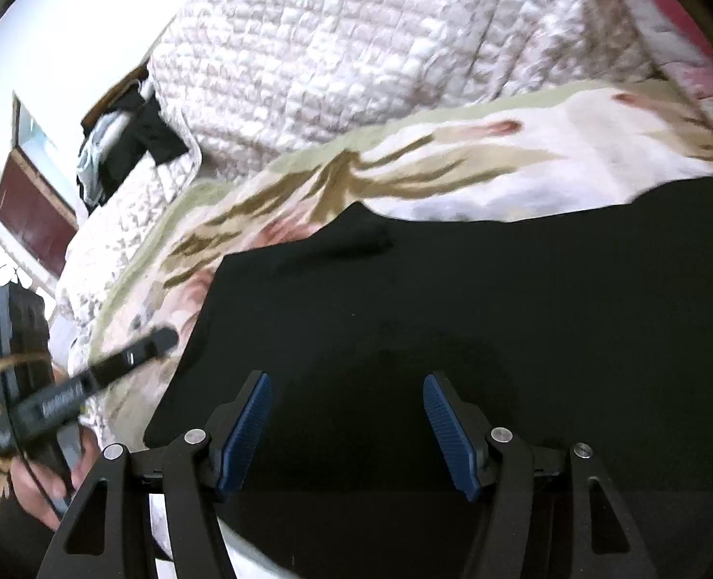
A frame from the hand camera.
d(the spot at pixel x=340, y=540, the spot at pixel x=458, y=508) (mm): 52
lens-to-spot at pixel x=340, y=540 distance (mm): 93
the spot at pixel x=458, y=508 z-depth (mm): 88
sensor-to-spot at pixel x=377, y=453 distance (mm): 115
